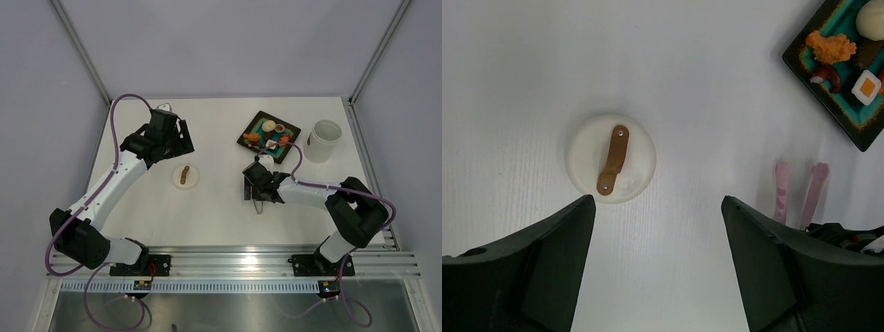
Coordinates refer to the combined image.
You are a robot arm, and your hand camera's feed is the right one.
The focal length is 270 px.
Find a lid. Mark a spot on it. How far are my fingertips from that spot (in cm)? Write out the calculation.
Where the fingertips would meet: at (660, 203), depth ≈ 14.9 cm
Lid: at (611, 159), depth ≈ 29.1 cm
Forward = object depth − fingertip depth = 29.1 − 14.9 = 14.2 cm
Right of the fingertips ≈ -5.5 cm
Down from the fingertips ≈ -2.9 cm
Straight-line distance = √(forward² + right² + down²) = √(14.2² + (-5.5)² + (-2.9)²) = 15.5 cm
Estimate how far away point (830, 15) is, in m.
0.366
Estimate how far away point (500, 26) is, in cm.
28.3
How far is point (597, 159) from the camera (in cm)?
30.4
